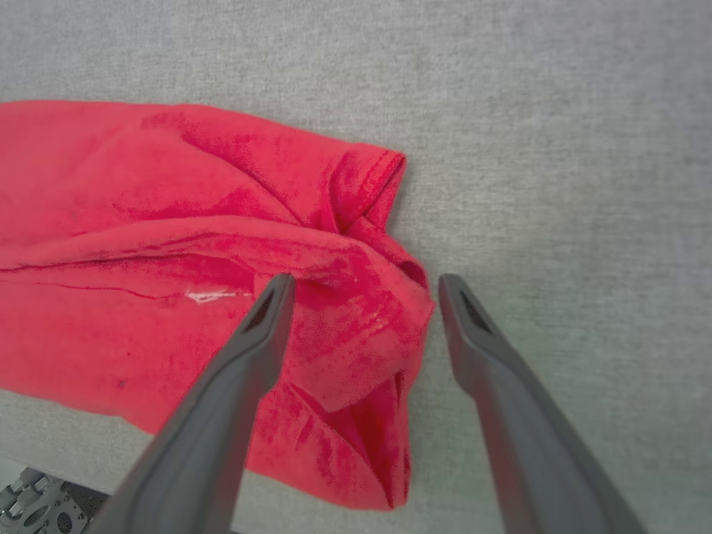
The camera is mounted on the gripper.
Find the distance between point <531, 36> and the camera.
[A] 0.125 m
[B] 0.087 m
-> A
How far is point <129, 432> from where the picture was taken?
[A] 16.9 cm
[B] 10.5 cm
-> A
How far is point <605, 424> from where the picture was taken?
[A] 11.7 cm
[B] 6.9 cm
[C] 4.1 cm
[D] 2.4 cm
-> A
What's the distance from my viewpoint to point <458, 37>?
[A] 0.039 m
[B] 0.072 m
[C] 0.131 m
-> C
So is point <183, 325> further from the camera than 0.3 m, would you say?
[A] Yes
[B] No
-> B
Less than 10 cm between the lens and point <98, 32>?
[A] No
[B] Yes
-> A
